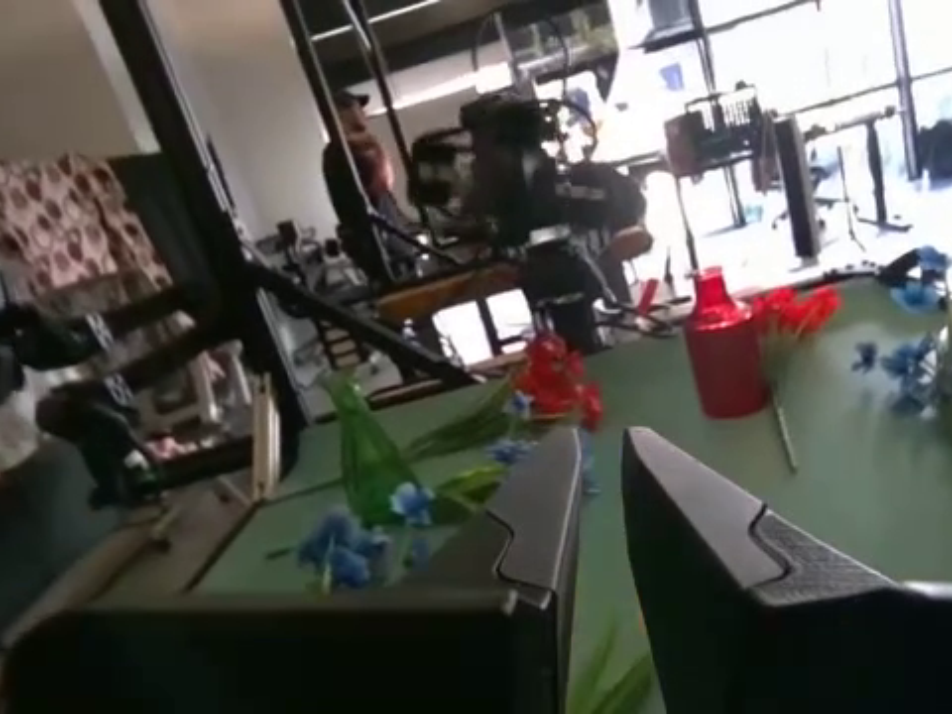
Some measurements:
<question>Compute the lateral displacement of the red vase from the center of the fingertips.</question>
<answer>5.1 inches right</answer>
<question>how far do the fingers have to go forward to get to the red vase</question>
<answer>16.2 inches</answer>
